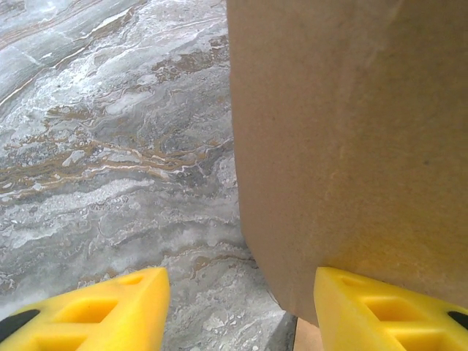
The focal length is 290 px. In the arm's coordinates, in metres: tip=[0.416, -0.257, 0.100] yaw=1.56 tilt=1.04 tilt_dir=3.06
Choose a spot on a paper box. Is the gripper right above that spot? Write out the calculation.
Paper box: pixel (351, 131)
Spot straight below the gripper: (223, 318)
Error right in the image ~ 0.016 m
Error up in the image ~ 0.017 m
Image right, in the arm's axes = (cos(yaw), sin(yaw)) = (cos(1.56), sin(1.56)) = (0.011, 1.000)
Image up, in the arm's axes = (-sin(yaw), cos(yaw)) = (-1.000, 0.011)
Move = error right * image right + error up * image up = 0.016 * (0.011, 1.000) + 0.017 * (-1.000, 0.011) = (-0.017, 0.016) m
New position = tip + move = (0.416, -0.257) + (-0.017, 0.016) = (0.399, -0.241) m
Length of the move = sqrt((-0.017)**2 + 0.016**2) = 0.023 m
Lined up (within 0.02 m)? 0.023 >= 0.02, so no
